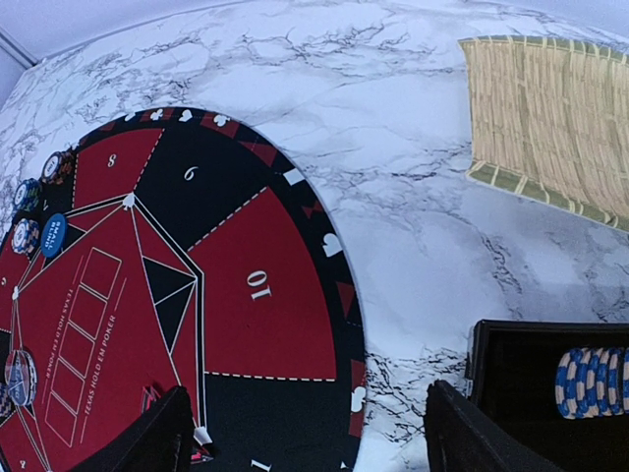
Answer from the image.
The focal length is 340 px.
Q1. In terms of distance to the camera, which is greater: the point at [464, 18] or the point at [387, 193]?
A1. the point at [464, 18]

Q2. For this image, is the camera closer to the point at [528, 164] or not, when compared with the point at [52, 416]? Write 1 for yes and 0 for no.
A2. 1

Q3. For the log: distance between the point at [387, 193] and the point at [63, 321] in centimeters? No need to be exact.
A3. approximately 30 centimeters

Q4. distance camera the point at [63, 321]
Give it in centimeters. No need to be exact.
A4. approximately 25 centimeters

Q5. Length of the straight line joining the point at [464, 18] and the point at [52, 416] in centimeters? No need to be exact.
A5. approximately 55 centimeters

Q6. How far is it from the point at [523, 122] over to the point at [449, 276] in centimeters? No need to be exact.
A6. approximately 12 centimeters

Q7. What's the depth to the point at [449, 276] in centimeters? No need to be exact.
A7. approximately 19 centimeters

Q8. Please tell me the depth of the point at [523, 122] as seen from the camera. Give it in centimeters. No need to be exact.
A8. approximately 19 centimeters

